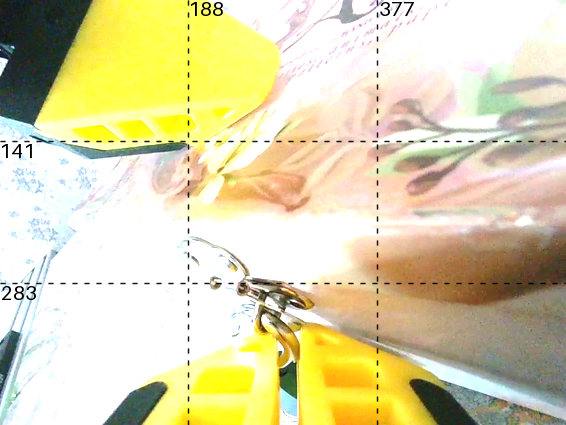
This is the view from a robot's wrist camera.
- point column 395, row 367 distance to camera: 6.8cm
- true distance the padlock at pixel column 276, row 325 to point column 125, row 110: 6.6cm
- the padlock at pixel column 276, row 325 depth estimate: 8.6cm
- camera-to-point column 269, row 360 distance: 7.2cm
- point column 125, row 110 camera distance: 8.6cm
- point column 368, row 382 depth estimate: 7.1cm
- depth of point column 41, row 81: 9.0cm
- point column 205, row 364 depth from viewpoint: 7.2cm
